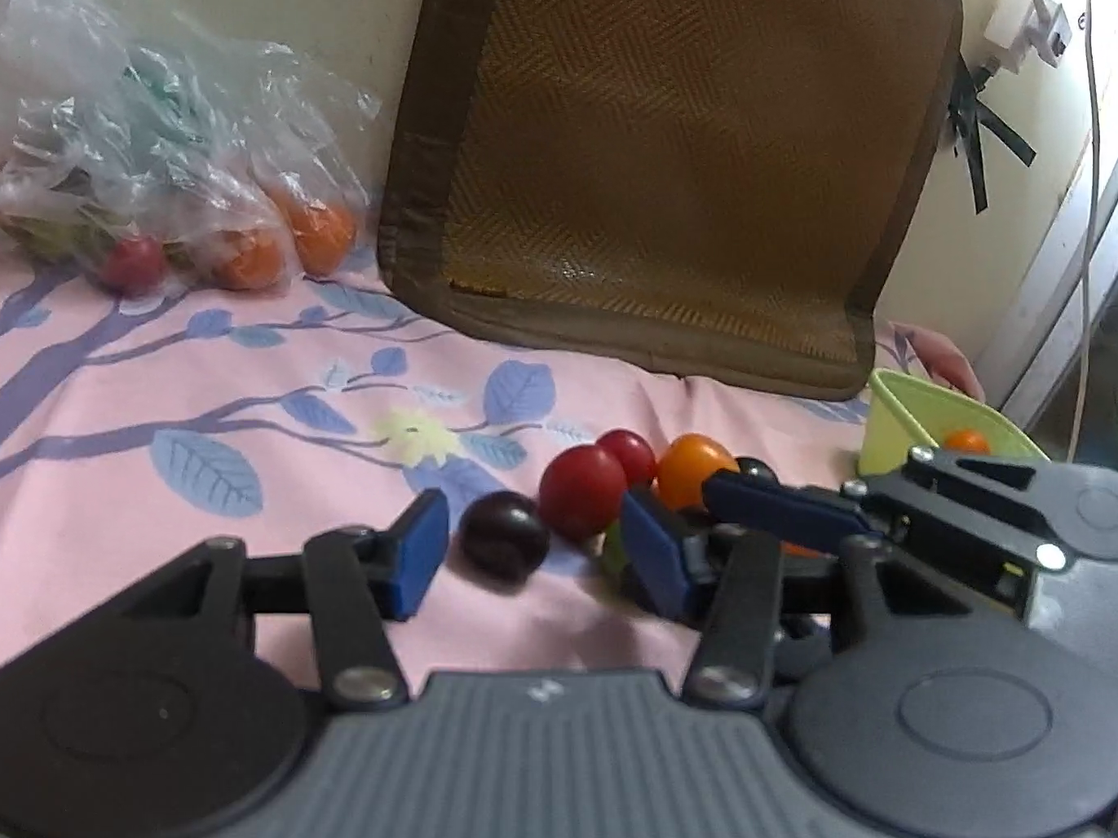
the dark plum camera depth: 16.6 cm
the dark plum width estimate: 2.8 cm
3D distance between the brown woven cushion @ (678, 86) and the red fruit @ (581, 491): 25.9 cm
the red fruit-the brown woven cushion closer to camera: the red fruit
